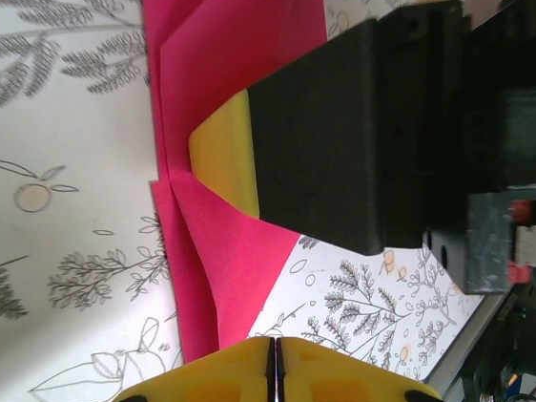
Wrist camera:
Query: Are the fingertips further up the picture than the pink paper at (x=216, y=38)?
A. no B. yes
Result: A
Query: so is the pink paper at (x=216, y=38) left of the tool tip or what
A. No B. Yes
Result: B
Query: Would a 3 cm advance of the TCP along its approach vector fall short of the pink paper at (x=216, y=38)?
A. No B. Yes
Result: B
